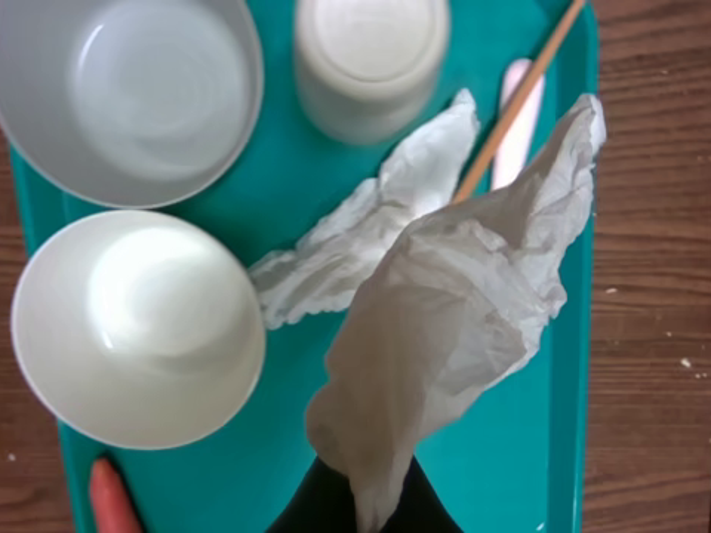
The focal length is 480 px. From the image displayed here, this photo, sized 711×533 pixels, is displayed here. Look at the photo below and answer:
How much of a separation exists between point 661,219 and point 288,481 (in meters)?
0.27

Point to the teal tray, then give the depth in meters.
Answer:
[566, 400], 0.280 meters

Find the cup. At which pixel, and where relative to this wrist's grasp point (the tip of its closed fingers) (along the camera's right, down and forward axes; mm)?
(369, 52), offset (3, -111, 79)

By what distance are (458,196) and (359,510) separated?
0.690 feet

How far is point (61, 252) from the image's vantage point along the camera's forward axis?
0.758ft

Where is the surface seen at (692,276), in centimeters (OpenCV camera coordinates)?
(20.1, 0.6, 27.9)

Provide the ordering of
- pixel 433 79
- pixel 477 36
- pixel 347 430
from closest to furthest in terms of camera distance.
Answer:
pixel 347 430 < pixel 433 79 < pixel 477 36

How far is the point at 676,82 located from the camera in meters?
0.26

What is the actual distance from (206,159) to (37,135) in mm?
75

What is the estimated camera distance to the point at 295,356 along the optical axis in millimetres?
281

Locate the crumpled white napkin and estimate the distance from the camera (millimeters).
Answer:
[455, 313], 83 millimeters

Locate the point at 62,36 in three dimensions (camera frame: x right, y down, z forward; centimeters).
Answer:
(-14.3, -11.3, 23.7)

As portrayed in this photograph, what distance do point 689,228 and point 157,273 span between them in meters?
0.30

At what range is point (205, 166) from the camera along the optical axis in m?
0.25

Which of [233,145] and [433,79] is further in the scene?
[233,145]

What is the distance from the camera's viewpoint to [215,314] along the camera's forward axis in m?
0.27

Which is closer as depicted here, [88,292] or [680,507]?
[88,292]

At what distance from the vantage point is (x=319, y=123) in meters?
0.24

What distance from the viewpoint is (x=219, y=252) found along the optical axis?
0.22 metres

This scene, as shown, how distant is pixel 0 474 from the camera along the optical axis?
0.30m
